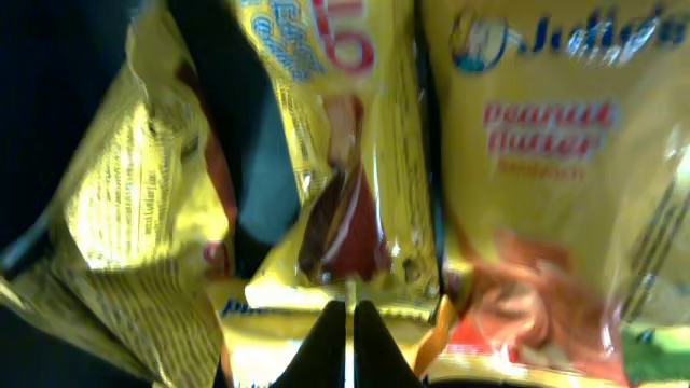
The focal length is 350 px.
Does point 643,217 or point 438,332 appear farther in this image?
point 438,332

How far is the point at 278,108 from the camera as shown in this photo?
3.92 inches

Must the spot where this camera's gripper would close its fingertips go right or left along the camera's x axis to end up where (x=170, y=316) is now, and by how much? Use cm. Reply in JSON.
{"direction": "left", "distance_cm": 4.5}

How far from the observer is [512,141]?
0.069 m

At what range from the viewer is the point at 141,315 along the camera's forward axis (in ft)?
0.283

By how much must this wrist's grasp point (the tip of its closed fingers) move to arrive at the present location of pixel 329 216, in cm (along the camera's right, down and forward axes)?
(-0.4, -2.8, -0.6)

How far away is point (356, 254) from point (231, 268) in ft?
0.148

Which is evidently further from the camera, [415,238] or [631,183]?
[415,238]

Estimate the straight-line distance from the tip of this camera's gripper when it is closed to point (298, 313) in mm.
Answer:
13

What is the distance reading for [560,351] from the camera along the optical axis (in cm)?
7.8

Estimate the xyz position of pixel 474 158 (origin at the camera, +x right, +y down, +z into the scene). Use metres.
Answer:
(0.028, -0.008, 0.076)

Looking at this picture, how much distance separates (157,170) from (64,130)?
0.049 meters

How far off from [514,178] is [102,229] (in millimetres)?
90

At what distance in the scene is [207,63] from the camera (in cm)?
9.6

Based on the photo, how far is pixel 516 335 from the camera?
0.283ft

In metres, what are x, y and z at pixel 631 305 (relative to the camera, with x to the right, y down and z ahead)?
(0.062, 0.024, 0.076)

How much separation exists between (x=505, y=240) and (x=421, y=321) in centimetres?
3.3

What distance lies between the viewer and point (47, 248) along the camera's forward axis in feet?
0.259

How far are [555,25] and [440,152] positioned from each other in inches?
1.41

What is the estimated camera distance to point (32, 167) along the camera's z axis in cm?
9.5

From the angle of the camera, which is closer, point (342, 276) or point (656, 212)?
point (656, 212)

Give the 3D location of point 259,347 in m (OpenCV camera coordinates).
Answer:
(-0.024, 0.042, 0.095)

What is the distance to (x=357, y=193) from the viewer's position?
8.4cm
